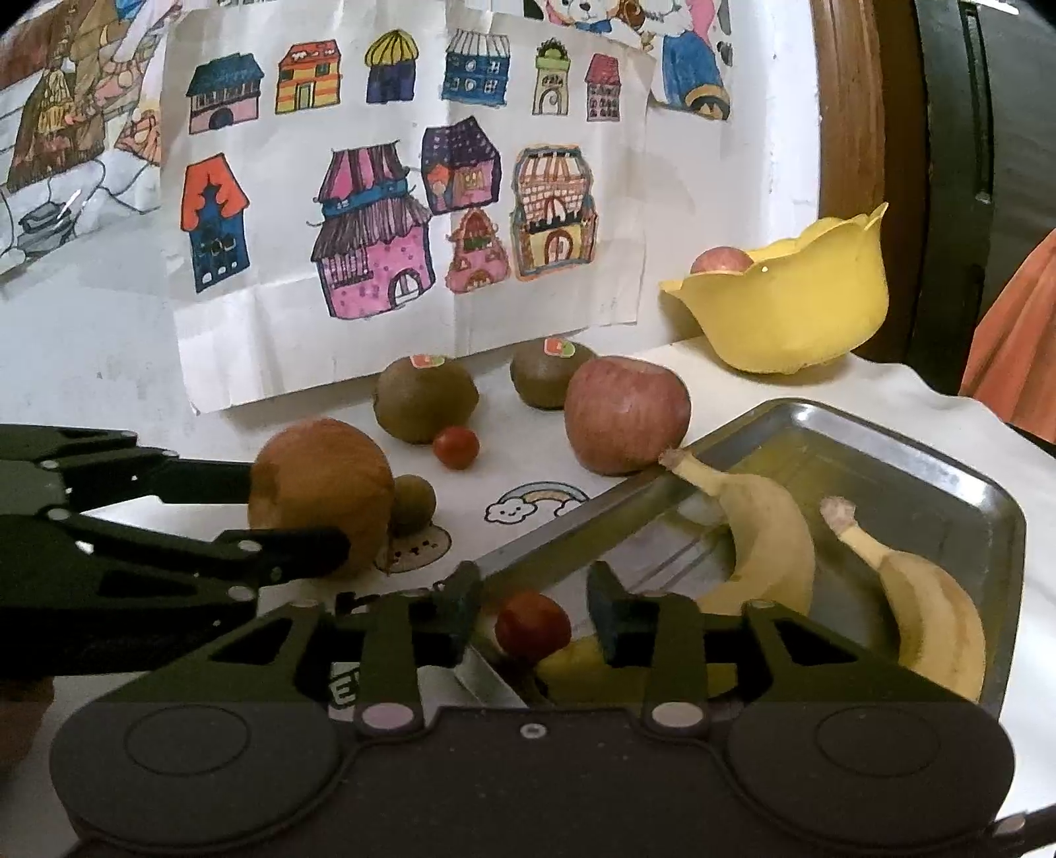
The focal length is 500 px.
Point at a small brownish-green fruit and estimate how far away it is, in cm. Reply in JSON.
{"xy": [423, 395], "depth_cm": 28.6}
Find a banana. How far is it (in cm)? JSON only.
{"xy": [940, 627], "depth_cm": 12.2}
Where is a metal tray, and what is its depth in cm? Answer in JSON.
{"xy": [661, 534], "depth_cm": 22.4}
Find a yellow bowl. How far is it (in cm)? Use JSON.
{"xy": [808, 302], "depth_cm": 29.4}
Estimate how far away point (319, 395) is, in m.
0.302
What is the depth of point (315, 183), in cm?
24.4
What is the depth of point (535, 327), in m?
0.373
